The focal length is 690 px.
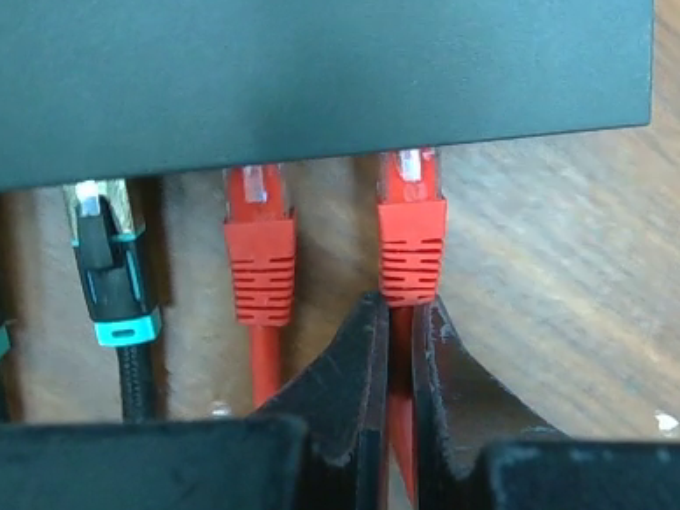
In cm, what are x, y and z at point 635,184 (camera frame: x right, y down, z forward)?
(6.8, -1.6, 15.2)

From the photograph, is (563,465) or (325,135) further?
(325,135)

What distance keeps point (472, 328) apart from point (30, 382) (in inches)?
3.72

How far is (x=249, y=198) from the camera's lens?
13.4 cm

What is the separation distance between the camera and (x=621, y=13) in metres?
0.111

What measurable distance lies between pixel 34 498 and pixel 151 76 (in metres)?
0.087

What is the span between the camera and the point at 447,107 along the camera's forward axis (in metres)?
0.115

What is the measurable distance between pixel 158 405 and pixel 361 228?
5.8 cm

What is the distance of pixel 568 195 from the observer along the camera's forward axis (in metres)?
0.151

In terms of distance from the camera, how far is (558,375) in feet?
0.518

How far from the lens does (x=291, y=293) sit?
0.142 meters

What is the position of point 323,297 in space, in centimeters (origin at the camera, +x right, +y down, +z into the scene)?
(-0.3, 0.9, 15.1)

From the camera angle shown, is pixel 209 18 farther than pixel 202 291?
No

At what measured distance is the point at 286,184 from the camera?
0.147 meters

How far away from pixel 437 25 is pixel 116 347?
9.0cm

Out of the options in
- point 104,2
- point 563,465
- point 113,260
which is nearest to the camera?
point 563,465

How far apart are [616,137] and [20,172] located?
0.119 metres

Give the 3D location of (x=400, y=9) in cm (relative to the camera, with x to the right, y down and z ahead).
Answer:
(1.0, -4.0, 10.9)

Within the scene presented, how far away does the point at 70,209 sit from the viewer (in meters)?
0.132

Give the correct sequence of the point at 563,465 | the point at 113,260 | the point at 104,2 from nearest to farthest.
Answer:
1. the point at 563,465
2. the point at 104,2
3. the point at 113,260

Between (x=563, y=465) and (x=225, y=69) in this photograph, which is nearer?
(x=563, y=465)

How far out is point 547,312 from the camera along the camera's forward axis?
15.5 cm
